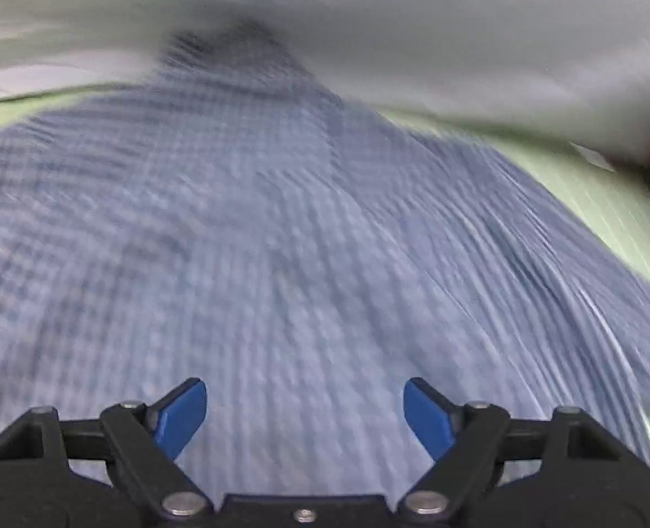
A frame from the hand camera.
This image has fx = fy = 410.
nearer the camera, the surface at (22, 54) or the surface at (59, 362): the surface at (59, 362)
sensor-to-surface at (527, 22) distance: 29.7 cm
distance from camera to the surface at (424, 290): 21.1 cm
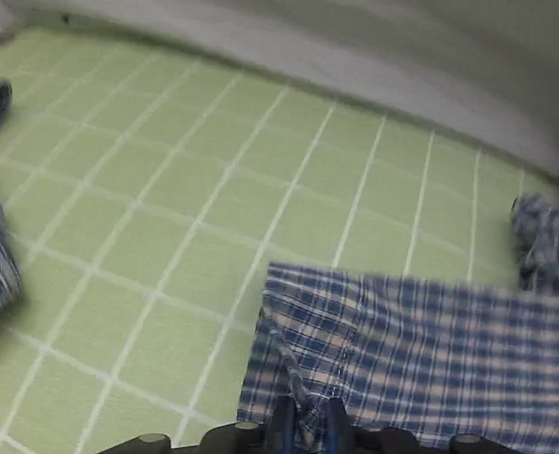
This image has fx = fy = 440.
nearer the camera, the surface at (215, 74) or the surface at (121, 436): the surface at (121, 436)
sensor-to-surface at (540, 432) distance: 15.0 cm
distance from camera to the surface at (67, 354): 18.0 cm
